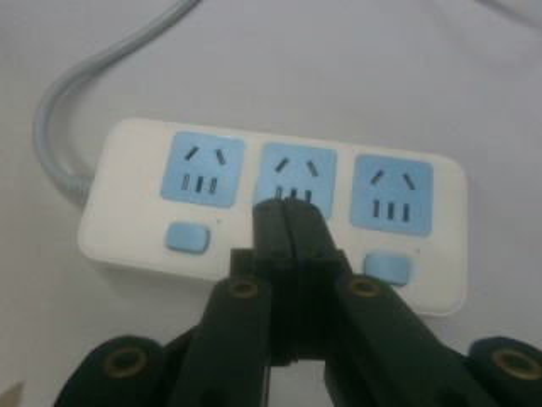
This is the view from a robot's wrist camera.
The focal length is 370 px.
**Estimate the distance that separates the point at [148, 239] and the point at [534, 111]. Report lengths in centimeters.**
They're about 21.4 cm apart.

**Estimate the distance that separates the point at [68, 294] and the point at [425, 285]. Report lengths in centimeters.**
They're about 16.6 cm apart.

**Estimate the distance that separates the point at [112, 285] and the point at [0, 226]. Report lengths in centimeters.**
They're about 7.2 cm apart.

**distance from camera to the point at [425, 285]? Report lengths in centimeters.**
It's 15.1 cm away.

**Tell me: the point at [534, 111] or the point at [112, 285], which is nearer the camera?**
The point at [112, 285], I think.

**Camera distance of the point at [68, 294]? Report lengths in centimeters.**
Around 17.8 cm.

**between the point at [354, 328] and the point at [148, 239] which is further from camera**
The point at [148, 239] is the farther one.

